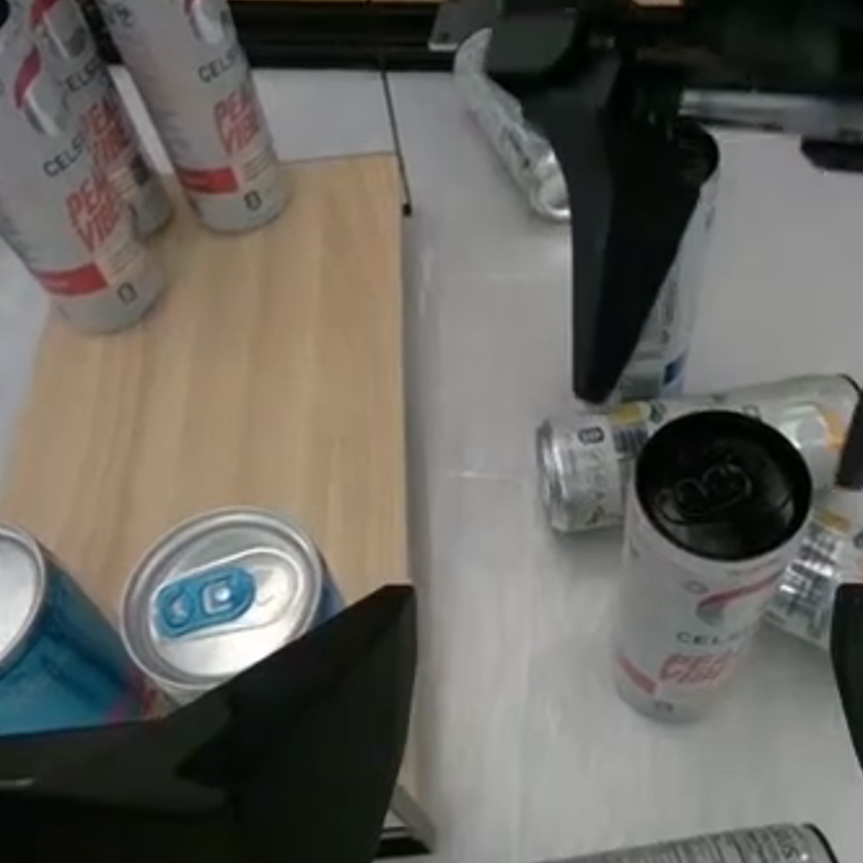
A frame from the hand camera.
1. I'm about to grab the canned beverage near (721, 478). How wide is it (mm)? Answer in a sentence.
A grasp on the canned beverage near (721, 478) requires a jaw opening of about 48 millimeters.
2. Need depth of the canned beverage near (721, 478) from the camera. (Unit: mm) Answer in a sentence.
The estimated depth of the canned beverage near (721, 478) from the camera is 258 millimeters.
